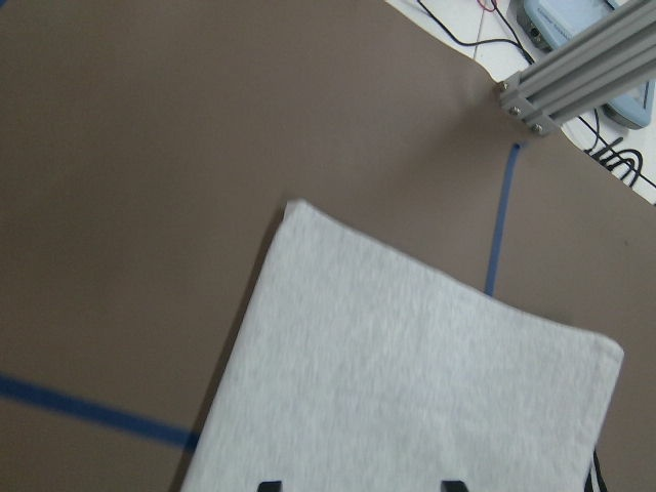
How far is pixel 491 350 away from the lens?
38.3 cm

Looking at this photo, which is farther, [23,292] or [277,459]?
[277,459]

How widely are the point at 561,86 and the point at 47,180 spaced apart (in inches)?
15.55

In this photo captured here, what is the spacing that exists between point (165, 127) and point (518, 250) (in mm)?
312

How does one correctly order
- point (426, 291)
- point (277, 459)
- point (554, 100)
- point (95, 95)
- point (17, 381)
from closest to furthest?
point (17, 381)
point (95, 95)
point (277, 459)
point (426, 291)
point (554, 100)

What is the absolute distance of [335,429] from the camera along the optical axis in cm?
30.5

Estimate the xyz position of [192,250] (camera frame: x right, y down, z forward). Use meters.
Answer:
(-0.078, 0.001, 0.271)

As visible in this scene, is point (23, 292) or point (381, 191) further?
point (381, 191)

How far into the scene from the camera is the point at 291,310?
299 mm

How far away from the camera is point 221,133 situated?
29.0cm

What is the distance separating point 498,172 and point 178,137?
11.06 inches

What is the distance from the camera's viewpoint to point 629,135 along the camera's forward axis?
1.852 ft

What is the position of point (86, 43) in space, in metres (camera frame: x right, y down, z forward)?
(-0.131, -0.111, 0.257)

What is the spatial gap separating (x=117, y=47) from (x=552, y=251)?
39.7cm

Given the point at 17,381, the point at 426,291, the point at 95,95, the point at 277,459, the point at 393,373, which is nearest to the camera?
the point at 17,381

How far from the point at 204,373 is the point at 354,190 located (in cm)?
15.8

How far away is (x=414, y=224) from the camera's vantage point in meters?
0.365

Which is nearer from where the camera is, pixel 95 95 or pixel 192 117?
pixel 95 95

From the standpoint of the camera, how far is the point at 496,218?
1.363 ft

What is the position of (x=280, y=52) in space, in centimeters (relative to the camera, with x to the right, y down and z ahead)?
(-3.2, -13.2, 32.1)

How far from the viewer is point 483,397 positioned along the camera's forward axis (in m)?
0.376

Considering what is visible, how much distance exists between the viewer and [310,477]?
29.1 cm

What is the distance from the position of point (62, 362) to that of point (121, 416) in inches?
1.58
